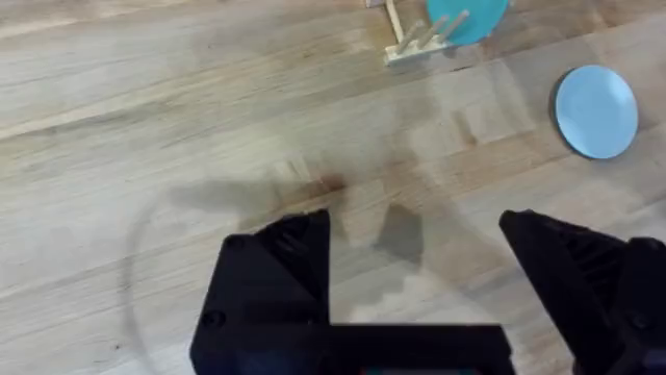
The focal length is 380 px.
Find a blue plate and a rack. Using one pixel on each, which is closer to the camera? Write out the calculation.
Blue plate: at (595, 110), depth ≈ 45.9 cm
Rack: at (416, 44), depth ≈ 41.1 cm
Depths: 41.1 < 45.9
Closer: rack
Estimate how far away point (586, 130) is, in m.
0.454
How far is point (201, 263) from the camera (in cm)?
36.7
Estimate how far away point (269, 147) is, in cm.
38.9
